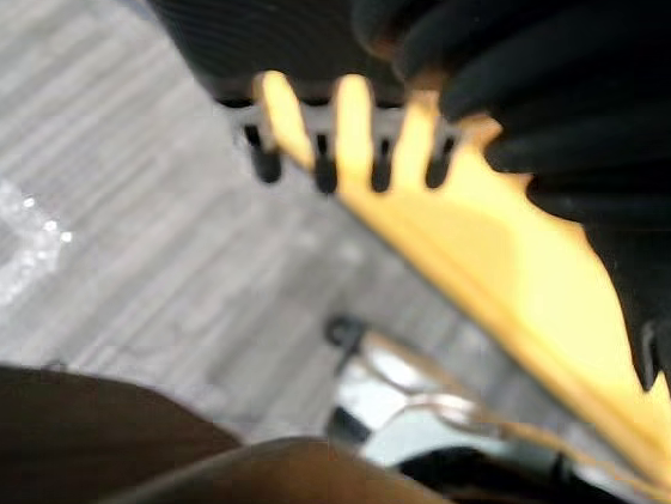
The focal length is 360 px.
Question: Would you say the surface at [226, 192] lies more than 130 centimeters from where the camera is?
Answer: nope

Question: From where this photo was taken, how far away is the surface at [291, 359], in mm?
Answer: 563 millimeters

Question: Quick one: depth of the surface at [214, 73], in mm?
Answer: 91 millimeters

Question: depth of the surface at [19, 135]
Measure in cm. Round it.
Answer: 59 centimeters

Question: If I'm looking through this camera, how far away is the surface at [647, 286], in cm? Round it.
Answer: 8 centimeters

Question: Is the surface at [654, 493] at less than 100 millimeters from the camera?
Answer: nope

